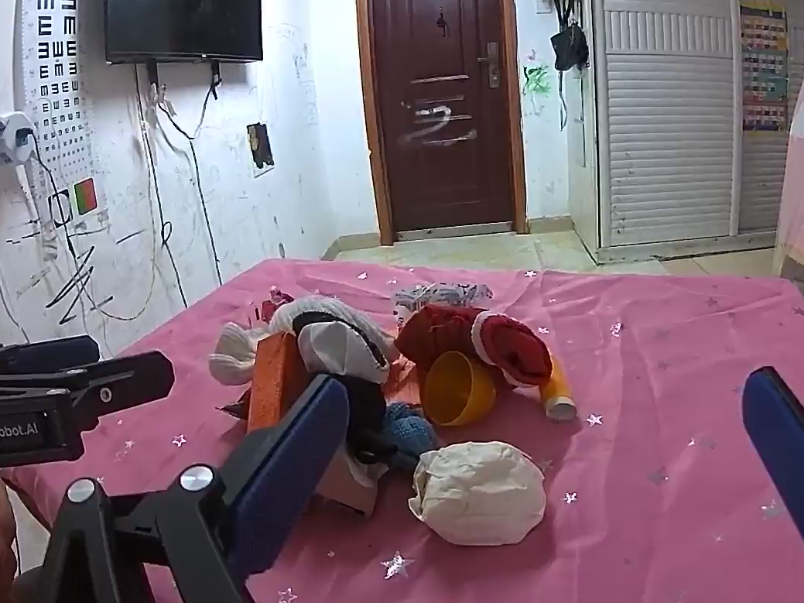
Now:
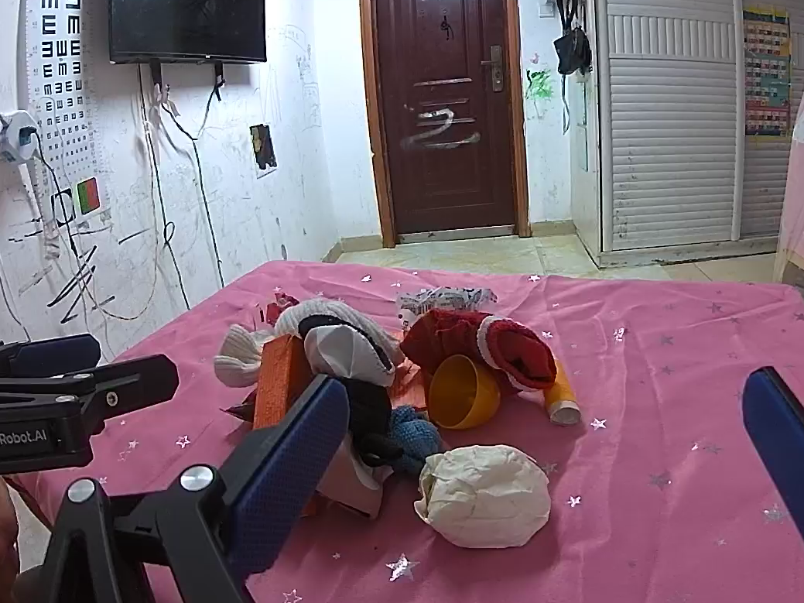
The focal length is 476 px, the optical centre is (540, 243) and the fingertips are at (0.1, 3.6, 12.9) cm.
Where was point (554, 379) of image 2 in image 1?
[549, 375]
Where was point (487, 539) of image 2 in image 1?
[481, 537]
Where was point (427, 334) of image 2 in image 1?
[422, 331]
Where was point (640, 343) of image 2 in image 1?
[636, 338]
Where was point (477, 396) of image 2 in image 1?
[472, 393]
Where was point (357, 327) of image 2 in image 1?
[351, 323]
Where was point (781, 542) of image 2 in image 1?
[778, 537]
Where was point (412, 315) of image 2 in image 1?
[406, 311]
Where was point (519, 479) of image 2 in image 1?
[513, 476]
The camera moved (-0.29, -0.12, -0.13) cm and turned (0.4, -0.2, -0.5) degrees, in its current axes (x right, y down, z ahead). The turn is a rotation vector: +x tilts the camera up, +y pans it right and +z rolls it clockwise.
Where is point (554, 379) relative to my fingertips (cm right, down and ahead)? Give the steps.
In image 1: (549, 375)
Lens distortion: small
Without the rotation = (549, 375) rotated by (-0.4, 0.2, 0.5) degrees = (550, 379)
Disparity in x = 550 − 554 = -4 px, too small to triangulate
Depth by eye ≈ 27.3 cm
Right of the camera ≈ 0.8 cm
Down from the camera ≈ 8.0 cm
Offset = (right, down, depth) − fingertips = (0.8, 8.0, 27.3) − (0.1, 3.6, 12.9) = (0.7, 4.4, 14.4) cm
Between the fingers? no
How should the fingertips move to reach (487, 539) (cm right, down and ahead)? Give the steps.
In image 1: (481, 537)
Lens distortion: too large to triangulate
Depth by eye ≈ 16.6 cm
Right of the camera ≈ -2.2 cm
Down from the camera ≈ 12.1 cm
Offset = (right, down, depth) − fingertips = (-2.2, 12.1, 16.6) − (0.1, 3.6, 12.9) = (-2.3, 8.5, 3.7) cm
Between the fingers? no
